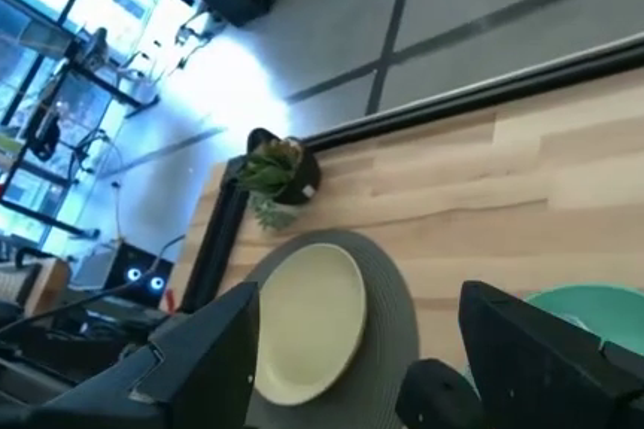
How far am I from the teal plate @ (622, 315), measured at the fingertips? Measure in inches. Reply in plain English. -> From the end effector fingertips to the teal plate it is 13.1in.
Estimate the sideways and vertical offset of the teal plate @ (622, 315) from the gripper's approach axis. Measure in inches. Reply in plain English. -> Aligning the claw with the teal plate @ (622, 315) in the gripper's frame takes 8.4in right and 5.3in down.
